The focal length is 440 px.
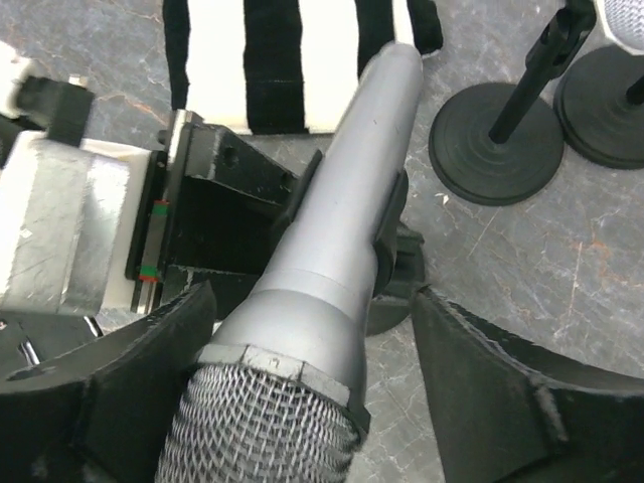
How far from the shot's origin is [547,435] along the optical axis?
64mm

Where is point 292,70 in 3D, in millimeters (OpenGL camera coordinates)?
(-27, 155, -395)

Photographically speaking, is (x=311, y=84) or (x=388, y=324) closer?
(x=388, y=324)

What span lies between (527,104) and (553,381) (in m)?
0.28

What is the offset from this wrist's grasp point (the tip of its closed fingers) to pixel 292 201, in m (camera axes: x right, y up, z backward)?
(-0.008, 0.033, -0.022)

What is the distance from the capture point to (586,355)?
13.71 inches

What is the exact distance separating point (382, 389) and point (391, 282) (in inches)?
7.04

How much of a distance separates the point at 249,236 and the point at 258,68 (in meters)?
0.26

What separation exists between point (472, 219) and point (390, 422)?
0.18 metres

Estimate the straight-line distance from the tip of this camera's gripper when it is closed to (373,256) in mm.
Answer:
25

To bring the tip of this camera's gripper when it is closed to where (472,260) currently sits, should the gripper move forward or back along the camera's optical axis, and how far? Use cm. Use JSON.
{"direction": "forward", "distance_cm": 22.4}

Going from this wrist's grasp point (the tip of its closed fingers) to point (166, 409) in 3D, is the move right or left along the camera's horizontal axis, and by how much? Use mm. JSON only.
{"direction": "left", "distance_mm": 33}

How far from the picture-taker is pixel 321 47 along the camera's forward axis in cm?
39.0

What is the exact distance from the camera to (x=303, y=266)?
0.450ft

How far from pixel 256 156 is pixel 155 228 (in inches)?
1.89

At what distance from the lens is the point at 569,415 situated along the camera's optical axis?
0.06 metres

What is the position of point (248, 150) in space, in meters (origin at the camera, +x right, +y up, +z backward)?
(-0.029, 0.036, -0.170)

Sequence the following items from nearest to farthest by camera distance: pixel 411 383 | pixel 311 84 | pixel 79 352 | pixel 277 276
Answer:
1. pixel 79 352
2. pixel 277 276
3. pixel 411 383
4. pixel 311 84

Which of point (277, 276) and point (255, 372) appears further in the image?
point (277, 276)

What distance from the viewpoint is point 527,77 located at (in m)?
0.28

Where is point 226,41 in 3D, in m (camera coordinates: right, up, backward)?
(-0.090, 0.189, -0.409)

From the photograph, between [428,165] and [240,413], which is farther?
[428,165]

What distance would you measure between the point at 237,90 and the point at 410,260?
10.20 inches

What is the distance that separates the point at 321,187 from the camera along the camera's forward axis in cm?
16.5

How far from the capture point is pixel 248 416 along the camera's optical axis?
0.10m

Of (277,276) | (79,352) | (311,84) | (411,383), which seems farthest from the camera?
(311,84)

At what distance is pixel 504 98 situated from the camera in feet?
1.23
